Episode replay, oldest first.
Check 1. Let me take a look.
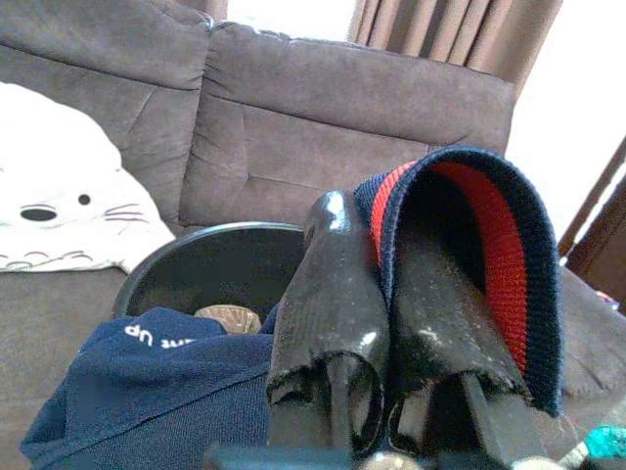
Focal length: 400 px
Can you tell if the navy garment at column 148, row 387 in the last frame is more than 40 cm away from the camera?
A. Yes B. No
B
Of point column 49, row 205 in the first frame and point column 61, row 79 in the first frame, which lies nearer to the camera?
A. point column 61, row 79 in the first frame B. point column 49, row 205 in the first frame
B
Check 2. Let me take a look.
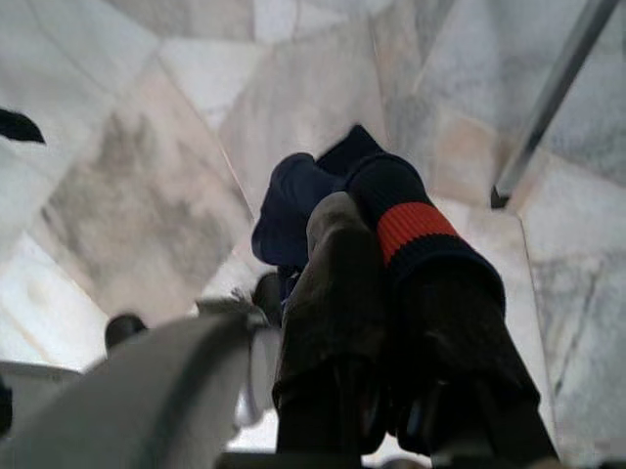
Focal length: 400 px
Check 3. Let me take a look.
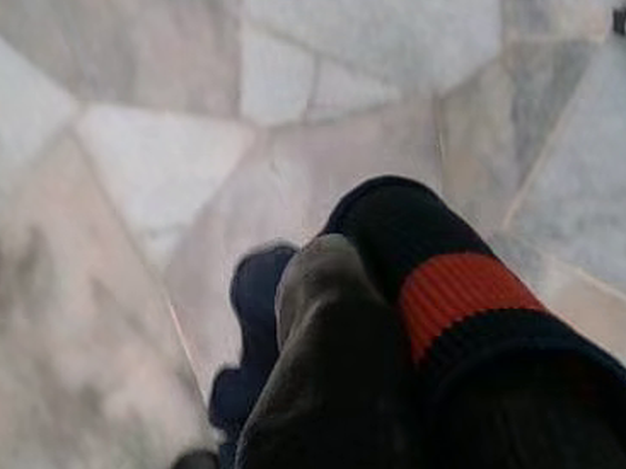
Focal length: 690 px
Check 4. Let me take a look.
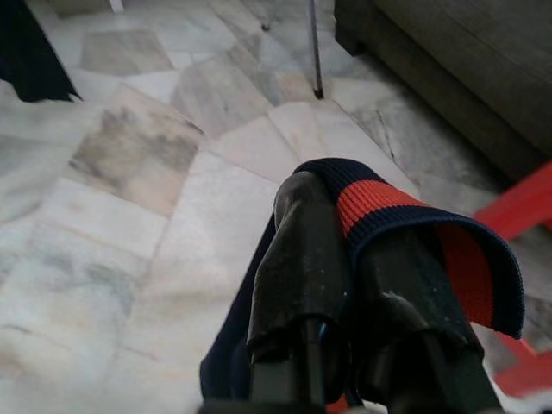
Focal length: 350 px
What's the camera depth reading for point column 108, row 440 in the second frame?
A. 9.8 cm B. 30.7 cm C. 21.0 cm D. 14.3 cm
A
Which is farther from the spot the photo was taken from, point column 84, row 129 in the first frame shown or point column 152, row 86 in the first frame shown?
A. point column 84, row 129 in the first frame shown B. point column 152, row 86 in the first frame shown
B
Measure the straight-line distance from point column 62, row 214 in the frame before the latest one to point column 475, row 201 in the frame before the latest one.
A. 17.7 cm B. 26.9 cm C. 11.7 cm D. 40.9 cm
D
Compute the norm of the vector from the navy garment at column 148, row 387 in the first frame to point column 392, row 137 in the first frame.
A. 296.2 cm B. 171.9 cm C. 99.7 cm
C
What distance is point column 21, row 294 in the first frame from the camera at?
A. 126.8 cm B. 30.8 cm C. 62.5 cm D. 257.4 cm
C
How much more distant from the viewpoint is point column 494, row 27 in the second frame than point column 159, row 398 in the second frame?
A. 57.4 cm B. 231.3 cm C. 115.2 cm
A
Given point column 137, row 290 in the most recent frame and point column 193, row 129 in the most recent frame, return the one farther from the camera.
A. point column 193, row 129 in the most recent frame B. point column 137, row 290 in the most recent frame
A
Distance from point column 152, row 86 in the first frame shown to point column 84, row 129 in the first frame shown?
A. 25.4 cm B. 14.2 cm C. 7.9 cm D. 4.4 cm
A
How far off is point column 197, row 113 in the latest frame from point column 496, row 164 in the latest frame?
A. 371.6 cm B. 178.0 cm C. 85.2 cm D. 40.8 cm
C
